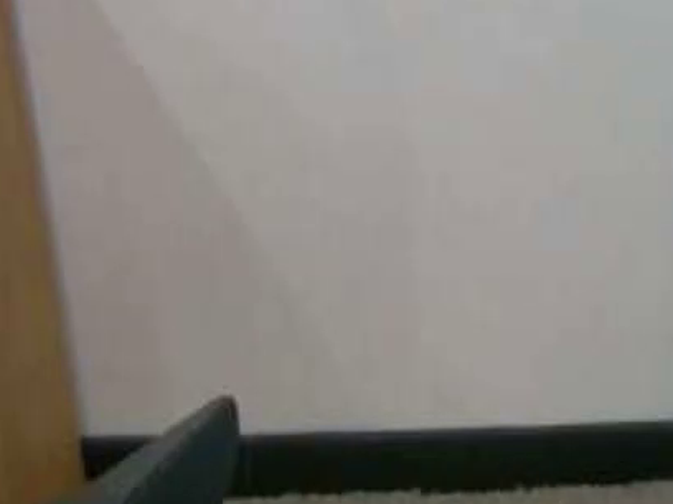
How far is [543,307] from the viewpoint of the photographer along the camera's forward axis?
0.725 meters

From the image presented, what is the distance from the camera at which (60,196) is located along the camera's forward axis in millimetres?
750

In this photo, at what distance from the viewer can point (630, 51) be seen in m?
0.656

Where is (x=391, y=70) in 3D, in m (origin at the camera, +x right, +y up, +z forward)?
(0.049, 0.114, 0.686)

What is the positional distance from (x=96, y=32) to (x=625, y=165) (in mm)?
449

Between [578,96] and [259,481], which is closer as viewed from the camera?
[578,96]

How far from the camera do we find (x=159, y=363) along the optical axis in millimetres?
783

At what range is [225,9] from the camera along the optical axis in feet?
2.265

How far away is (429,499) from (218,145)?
0.315m

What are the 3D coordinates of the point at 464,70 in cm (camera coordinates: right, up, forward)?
(10.9, 11.5, 67.8)

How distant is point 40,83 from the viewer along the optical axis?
72.5 centimetres

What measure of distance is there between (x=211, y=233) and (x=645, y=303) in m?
0.396

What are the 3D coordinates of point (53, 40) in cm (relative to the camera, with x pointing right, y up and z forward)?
(-22.2, 12.7, 71.5)

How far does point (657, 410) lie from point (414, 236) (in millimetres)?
272

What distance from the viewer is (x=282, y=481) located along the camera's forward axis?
0.796m

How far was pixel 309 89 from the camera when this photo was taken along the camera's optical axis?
69.9 cm

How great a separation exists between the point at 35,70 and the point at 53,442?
0.773 feet

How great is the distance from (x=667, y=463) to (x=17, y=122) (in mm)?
619

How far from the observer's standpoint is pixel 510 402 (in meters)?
0.754
